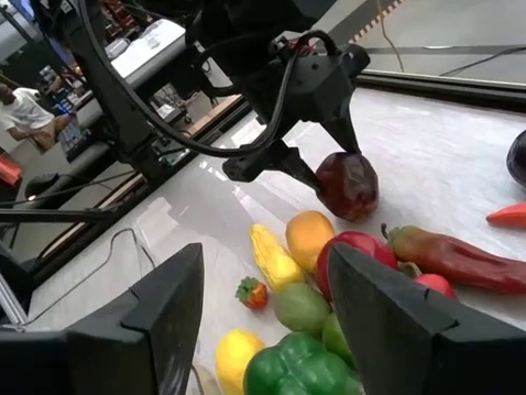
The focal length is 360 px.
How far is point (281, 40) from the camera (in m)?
0.325
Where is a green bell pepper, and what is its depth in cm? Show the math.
Position in the image: (299, 368)
Opposite edges: (249, 363), (346, 363)
Size in the image = 346 - 249 = 97 px
True size ≈ 6.7 cm
Depth = focal length * true size / size in the image = 360 * 6.7 / 97 = 24.9 cm
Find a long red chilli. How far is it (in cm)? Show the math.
Position in the image: (475, 263)
Opposite edges: (476, 286), (485, 252)
Size in the image = sqrt((485 - 476)^2 + (286 - 252)^2) = 35 px
True size ≈ 2.7 cm
Depth = focal length * true size / size in the image = 360 * 2.7 / 35 = 27.8 cm
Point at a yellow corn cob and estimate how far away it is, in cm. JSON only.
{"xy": [273, 258], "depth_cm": 38.7}
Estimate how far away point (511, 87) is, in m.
0.405
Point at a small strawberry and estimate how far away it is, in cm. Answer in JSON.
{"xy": [252, 292], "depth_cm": 38.6}
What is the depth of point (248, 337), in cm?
32.7
